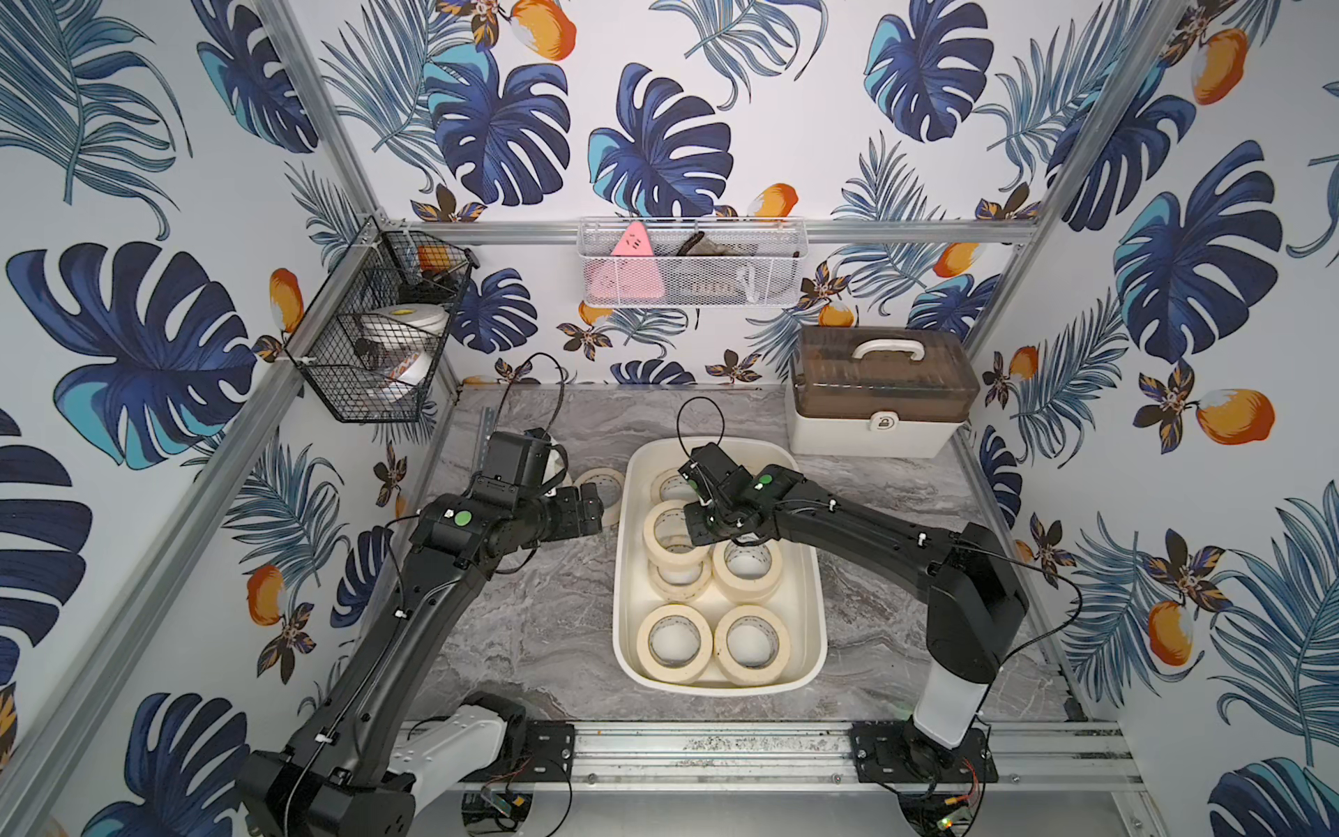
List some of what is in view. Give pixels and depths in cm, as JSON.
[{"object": "brown lidded storage box", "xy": [882, 391], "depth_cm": 93.7}, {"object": "aluminium base rail", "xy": [650, 754], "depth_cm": 76.8}, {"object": "white object in basket", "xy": [395, 338], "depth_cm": 82.2}, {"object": "black wire basket", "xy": [370, 341], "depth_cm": 82.2}, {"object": "pink triangular object", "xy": [632, 273], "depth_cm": 88.6}]
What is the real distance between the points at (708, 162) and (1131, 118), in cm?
63.1
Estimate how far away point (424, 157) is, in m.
0.862
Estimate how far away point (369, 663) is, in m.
0.418
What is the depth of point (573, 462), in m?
1.104
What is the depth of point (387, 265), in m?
0.944
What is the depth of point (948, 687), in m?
0.568
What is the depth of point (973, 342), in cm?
113.2
